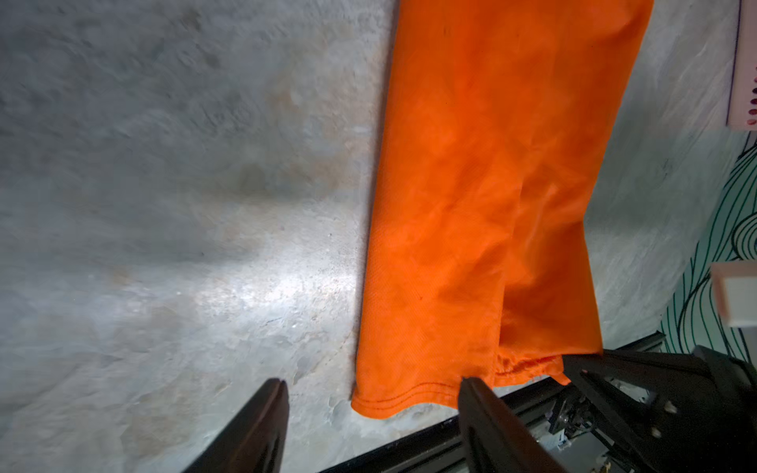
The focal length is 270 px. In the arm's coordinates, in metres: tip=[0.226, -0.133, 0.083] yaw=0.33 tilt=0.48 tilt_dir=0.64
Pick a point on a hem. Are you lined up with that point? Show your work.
Hem: pixel (410, 399)
Where the gripper would land: (317, 293)
Error right in the image ≈ 0.062 m
Error up in the image ≈ -0.096 m
Image right, in the arm's axes = (cos(yaw), sin(yaw)) = (cos(0.33), sin(0.33)) = (0.946, 0.324)
Image up, in the arm's axes = (-sin(yaw), cos(yaw)) = (-0.324, 0.946)
Move = error right · image right + error up · image up = 0.062 · (0.946, 0.324) + (-0.096) · (-0.324, 0.946) = (0.090, -0.071) m
New position = tip + move = (0.226, -0.133) + (0.090, -0.071) = (0.316, -0.204) m
Distance to move = √(0.090² + (-0.071)²) = 0.115 m
Lined up (within 0.02 m)? 0.115 ≥ 0.02, so no
